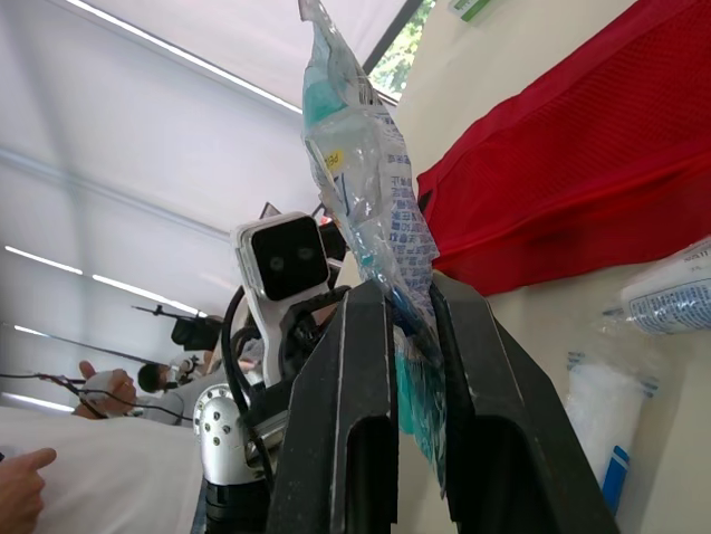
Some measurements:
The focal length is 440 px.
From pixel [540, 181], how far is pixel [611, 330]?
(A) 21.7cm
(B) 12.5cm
B

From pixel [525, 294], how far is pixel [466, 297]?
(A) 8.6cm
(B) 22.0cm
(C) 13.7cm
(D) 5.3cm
B

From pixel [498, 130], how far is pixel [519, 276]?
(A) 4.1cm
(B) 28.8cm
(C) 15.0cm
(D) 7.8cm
C

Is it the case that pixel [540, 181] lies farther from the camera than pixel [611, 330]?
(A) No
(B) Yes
B

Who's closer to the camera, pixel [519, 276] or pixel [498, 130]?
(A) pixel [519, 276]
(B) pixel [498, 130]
A

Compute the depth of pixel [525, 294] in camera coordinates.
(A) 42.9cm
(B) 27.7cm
B

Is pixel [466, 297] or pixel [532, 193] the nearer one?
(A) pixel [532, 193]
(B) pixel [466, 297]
B

